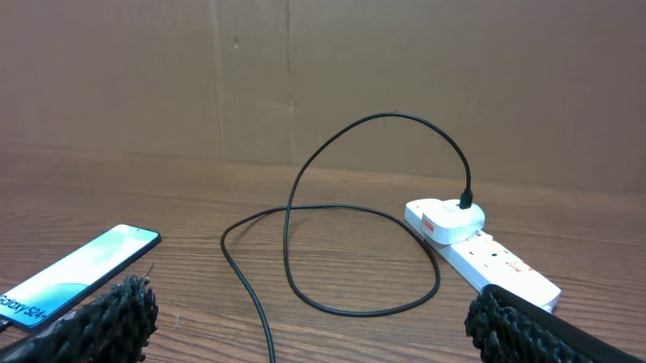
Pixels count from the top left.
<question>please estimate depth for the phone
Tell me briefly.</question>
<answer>32.5 centimeters from the camera.</answer>
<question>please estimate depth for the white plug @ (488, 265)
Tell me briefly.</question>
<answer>34.9 centimeters from the camera.</answer>
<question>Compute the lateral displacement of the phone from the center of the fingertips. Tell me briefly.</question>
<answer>Approximately 28.0 centimeters to the left.</answer>
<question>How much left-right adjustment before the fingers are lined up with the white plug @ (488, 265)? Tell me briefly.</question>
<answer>Maybe 17.8 centimeters to the right.</answer>
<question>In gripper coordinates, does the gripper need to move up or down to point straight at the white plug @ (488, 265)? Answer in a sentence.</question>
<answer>Go down.</answer>
